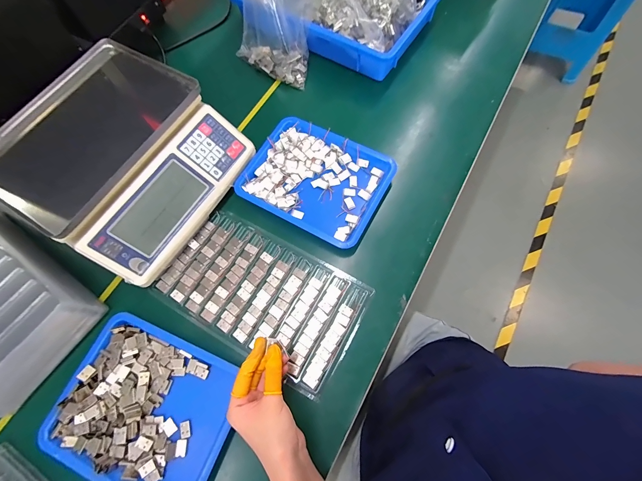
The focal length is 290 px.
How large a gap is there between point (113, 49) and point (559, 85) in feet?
6.399

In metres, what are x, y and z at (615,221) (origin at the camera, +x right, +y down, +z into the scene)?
(1.318, -0.083, 1.293)

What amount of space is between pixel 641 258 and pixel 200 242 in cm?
175.4

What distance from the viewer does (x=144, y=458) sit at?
0.352 m

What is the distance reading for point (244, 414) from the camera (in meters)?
0.308

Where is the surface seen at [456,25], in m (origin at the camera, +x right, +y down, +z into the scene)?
(0.291, -0.463, 0.624)

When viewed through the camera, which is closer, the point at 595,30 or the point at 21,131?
the point at 21,131

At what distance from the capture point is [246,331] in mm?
402

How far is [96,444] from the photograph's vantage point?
0.354 m

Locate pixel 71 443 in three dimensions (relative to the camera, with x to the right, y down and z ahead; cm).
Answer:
(-30.4, 24.7, 35.2)

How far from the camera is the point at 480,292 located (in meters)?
1.137

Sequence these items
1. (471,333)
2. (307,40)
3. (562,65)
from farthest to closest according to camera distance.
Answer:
(562,65), (471,333), (307,40)

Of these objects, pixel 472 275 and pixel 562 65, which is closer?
pixel 472 275

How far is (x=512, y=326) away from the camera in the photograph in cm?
108.8

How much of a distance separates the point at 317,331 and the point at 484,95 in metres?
0.521

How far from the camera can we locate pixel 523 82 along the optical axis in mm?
1558

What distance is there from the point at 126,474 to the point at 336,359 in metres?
0.283

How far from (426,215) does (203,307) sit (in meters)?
0.364

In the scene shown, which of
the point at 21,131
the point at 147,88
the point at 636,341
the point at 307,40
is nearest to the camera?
the point at 21,131

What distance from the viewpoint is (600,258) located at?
4.269 ft

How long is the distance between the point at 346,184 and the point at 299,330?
24.0 centimetres

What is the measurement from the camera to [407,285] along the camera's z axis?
0.419 metres

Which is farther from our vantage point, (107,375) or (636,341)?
(636,341)
